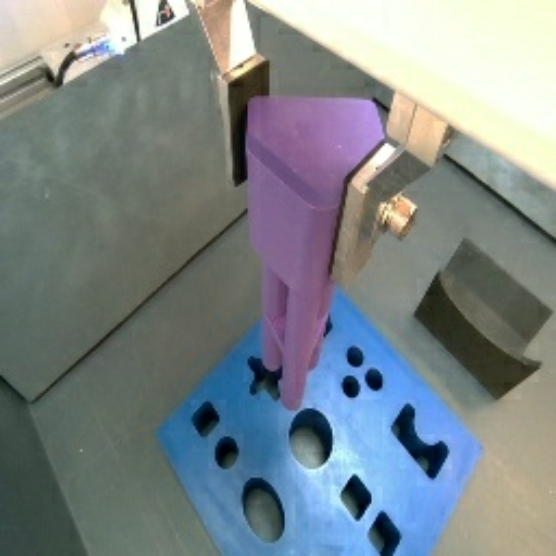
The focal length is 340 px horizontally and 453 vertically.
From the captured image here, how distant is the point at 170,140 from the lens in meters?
0.432

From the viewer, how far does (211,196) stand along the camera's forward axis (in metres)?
0.477

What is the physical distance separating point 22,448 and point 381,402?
0.362 meters

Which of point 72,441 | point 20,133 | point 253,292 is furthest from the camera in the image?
point 253,292

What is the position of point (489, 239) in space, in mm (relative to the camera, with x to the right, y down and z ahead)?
(321, -45, 496)

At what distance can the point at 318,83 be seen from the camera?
22.51 inches

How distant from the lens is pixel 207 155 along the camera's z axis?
1.531 ft

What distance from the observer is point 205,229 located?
0.477 metres

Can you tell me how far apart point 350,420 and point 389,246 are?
0.226 meters

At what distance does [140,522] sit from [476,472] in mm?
355

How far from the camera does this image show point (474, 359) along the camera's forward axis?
39.4cm

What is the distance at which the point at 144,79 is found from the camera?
0.406m

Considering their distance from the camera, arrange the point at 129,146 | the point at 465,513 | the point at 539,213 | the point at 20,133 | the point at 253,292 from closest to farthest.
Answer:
the point at 20,133 → the point at 465,513 → the point at 129,146 → the point at 253,292 → the point at 539,213

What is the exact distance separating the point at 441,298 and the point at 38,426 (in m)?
0.472

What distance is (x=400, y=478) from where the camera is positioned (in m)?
0.314

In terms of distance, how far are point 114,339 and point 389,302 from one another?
1.167 feet

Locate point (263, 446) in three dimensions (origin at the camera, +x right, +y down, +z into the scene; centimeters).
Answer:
(-0.7, 11.9, 32.5)

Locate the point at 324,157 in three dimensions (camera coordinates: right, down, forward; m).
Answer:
(0.022, -0.038, 0.141)

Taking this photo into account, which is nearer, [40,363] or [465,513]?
[465,513]

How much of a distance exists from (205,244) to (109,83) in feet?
0.609

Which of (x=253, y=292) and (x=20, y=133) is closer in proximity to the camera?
(x=20, y=133)

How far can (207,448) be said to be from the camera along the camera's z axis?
1.058 ft

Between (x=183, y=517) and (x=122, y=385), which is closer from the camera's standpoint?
(x=183, y=517)
